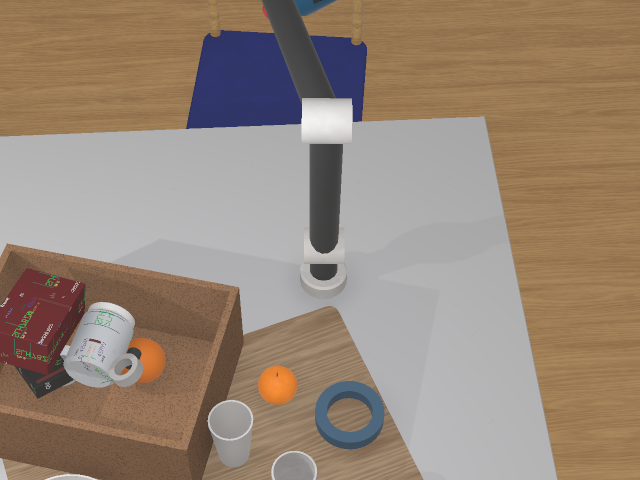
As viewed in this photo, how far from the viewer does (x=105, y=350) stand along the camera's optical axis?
72.82 inches

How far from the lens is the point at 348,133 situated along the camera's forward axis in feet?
5.263

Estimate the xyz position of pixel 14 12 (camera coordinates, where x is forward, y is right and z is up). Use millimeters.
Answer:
(3844, -1011, 753)

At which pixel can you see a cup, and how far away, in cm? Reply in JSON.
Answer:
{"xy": [231, 426], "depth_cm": 187.3}

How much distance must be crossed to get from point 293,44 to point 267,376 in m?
0.551

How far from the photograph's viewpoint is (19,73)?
367.4cm

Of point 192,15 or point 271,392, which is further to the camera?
point 192,15

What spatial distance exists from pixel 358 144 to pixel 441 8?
1.706 meters

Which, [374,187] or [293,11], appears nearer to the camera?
[293,11]

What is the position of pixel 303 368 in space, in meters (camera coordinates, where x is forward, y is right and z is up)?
(1.991, -0.028, -0.220)

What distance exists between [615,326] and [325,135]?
1.744 meters

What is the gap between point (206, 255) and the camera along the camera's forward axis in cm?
213.5

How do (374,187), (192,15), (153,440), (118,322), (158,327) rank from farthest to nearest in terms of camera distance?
1. (192,15)
2. (374,187)
3. (158,327)
4. (118,322)
5. (153,440)

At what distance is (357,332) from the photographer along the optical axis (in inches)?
80.18

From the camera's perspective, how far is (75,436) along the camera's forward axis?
175.5cm

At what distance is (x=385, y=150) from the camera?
229.3 cm

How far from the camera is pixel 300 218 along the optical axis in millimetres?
2188

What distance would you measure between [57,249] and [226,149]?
1.273 ft
